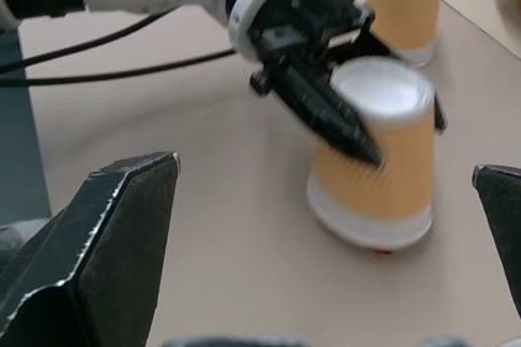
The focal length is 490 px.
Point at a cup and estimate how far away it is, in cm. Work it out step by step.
Location: (377, 208)
Endpoints: (367, 248), (377, 56)
Span in the image = √((377 − 367)² + (248 − 56)²) = 192 px
True span ≈ 10.8 cm
Distance from the camera = focal length × true span ÷ span in the image = 490 × 10.8 ÷ 192 = 27.6 cm
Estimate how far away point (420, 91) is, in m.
0.254
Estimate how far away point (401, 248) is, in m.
0.287
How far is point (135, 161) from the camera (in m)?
0.087
